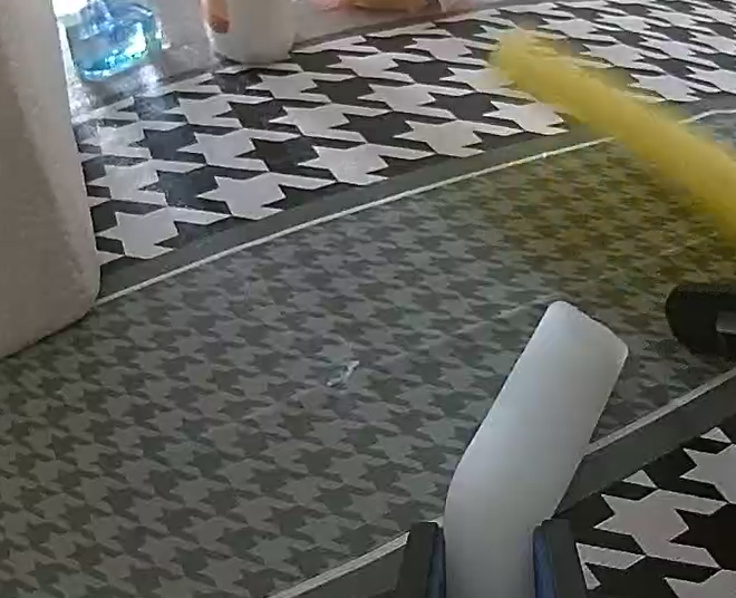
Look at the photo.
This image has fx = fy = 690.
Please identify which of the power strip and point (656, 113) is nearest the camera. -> no power strip visible
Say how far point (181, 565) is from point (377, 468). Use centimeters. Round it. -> roughly 4 centimeters
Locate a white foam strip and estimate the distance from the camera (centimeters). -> (528, 493), 12 centimeters
